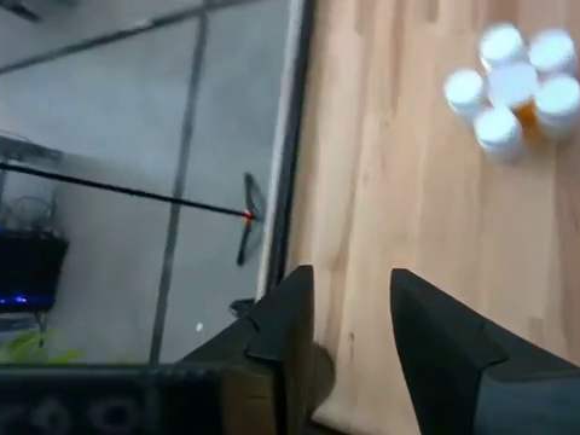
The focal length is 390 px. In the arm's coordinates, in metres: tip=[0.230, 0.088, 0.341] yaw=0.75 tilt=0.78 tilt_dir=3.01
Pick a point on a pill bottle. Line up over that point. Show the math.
Pill bottle: at (558, 102)
Spot straight below the gripper: (514, 303)
Gap right in the picture ≈ 0.062 m
Gap up in the picture ≈ 0.169 m
Picture right, in the arm's axes = (cos(yaw), sin(yaw)) = (cos(0.75), sin(0.75)) = (0.732, 0.682)
Picture up, in the arm's axes = (-sin(yaw), cos(yaw)) = (-0.682, 0.732)
Move = gap right * picture right + gap up * picture up = 0.062 * (0.732, 0.682) + 0.169 * (-0.682, 0.732) = (-0.070, 0.166) m
Goal = tip + move = (0.230, 0.088) + (-0.070, 0.166) = (0.160, 0.254) m
Distance to move = sqrt((-0.070)^2 + 0.166^2) = 0.180 m
Lined up already (within 0.02 m)? 0.180 >= 0.02, so no
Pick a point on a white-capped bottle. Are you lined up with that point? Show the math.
White-capped bottle: at (554, 47)
Spot straight below the gripper: (514, 303)
Gap right in the picture ≈ 0.066 m
Gap up in the picture ≈ 0.220 m
Picture right, in the arm's axes = (cos(yaw), sin(yaw)) = (cos(0.75), sin(0.75)) = (0.732, 0.682)
Picture up, in the arm's axes = (-sin(yaw), cos(yaw)) = (-0.682, 0.732)
Move = gap right * picture right + gap up * picture up = 0.066 * (0.732, 0.682) + 0.220 * (-0.682, 0.732) = (-0.102, 0.206) m
Goal = tip + move = (0.230, 0.088) + (-0.102, 0.206) = (0.128, 0.294) m
Distance to move = sqrt((-0.102)^2 + 0.206^2) = 0.230 m
Lined up (within 0.02 m)? 0.230 >= 0.02, so no
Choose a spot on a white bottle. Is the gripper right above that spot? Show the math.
White bottle: at (465, 83)
Spot straight below the gripper: (514, 303)
Gap right in the picture ≈ -0.012 m
Gap up in the picture ≈ 0.210 m
Picture right, in the arm's axes = (cos(yaw), sin(yaw)) = (cos(0.75), sin(0.75)) = (0.732, 0.682)
Picture up, in the arm's axes = (-sin(yaw), cos(yaw)) = (-0.682, 0.732)
Move = gap right * picture right + gap up * picture up = -0.012 * (0.732, 0.682) + 0.210 * (-0.682, 0.732) = (-0.152, 0.146) m
Goal = tip + move = (0.230, 0.088) + (-0.152, 0.146) = (0.078, 0.234) m
Distance to move = sqrt((-0.152)^2 + 0.146^2) = 0.211 m
Lined up (within 0.02 m)? 0.211 >= 0.02, so no
